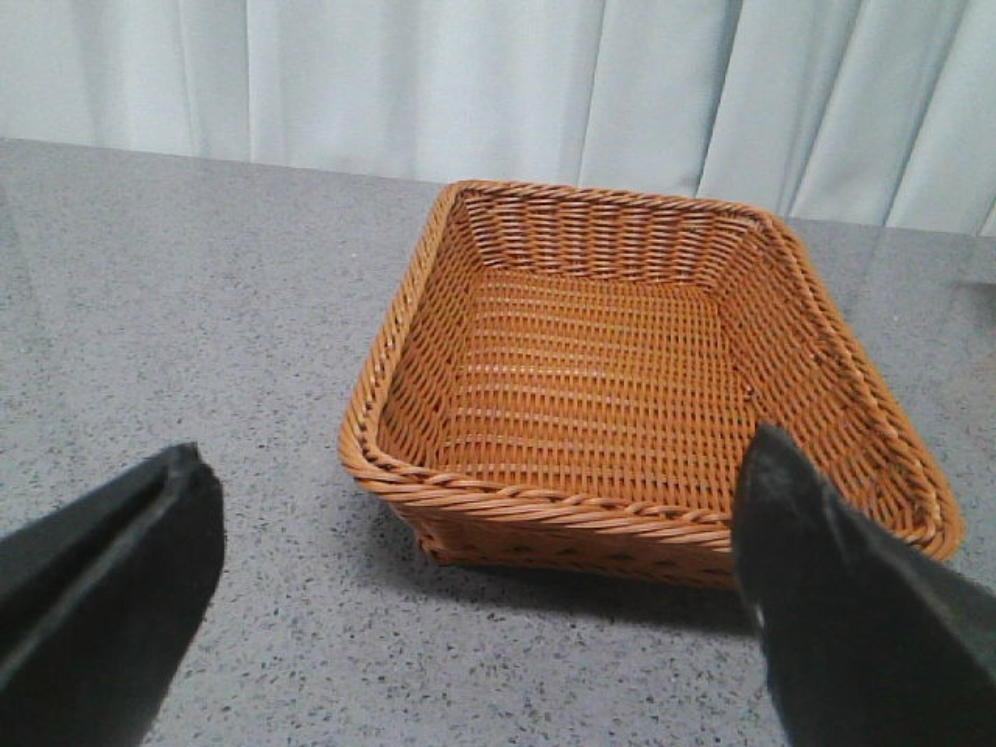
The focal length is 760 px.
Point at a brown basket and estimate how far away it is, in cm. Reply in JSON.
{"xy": [585, 349], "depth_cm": 47.7}
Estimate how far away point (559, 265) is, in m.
0.565
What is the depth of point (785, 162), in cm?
71.6
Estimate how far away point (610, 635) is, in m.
0.309
